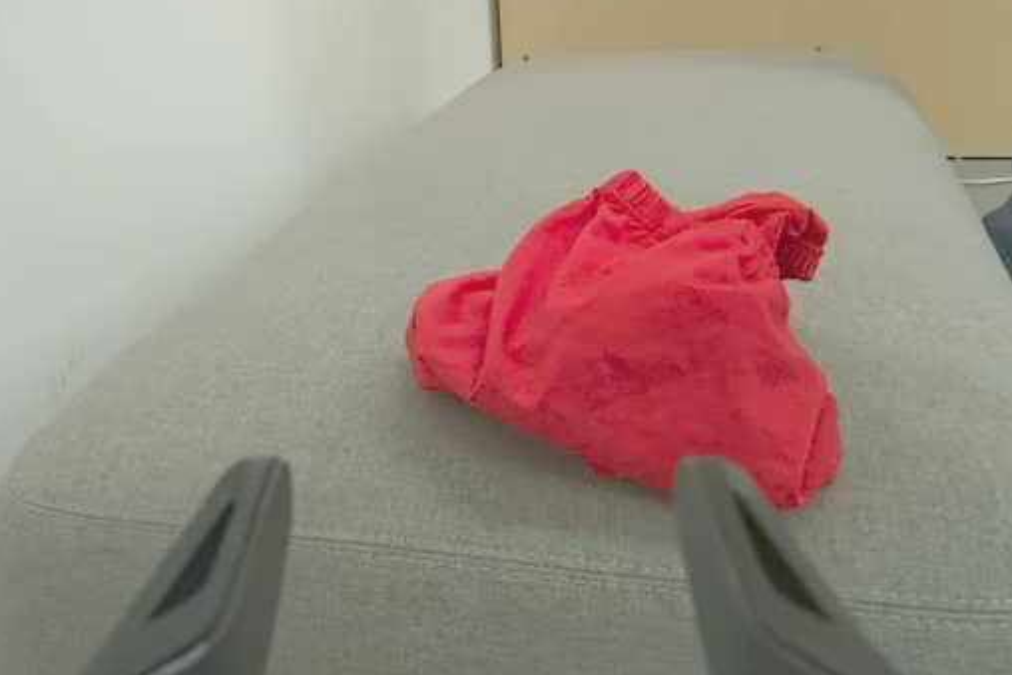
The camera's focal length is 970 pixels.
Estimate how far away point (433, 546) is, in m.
0.421
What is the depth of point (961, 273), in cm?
60.0
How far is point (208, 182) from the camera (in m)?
1.058
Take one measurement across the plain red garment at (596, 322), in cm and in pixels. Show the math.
Actual size ≈ 17.7 cm
Edges: (423, 295), (807, 355)
Size in the image = √((807 − 423)² + (355 − 295)²) = 389 px
